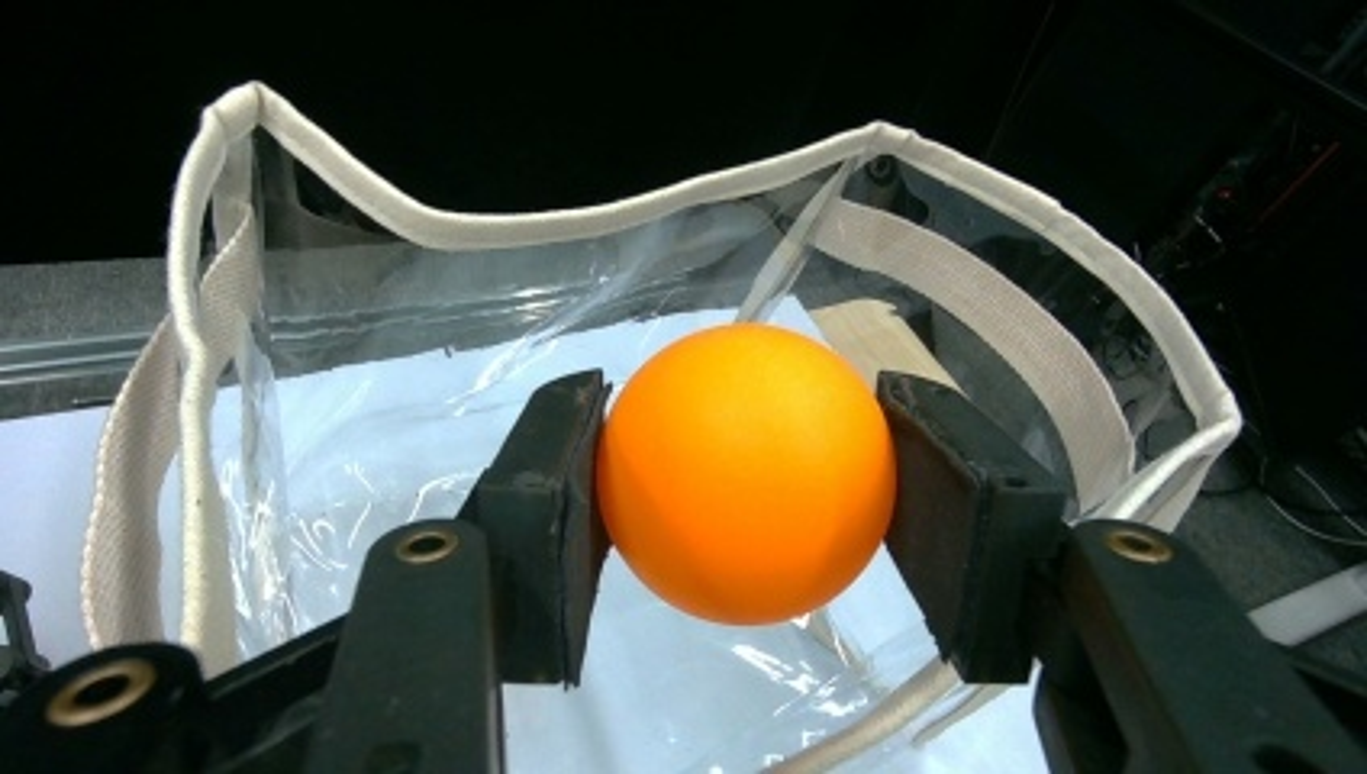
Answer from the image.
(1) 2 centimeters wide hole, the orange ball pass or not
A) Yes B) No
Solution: B) No
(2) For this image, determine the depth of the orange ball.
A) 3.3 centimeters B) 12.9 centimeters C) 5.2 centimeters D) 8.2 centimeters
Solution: D) 8.2 centimeters
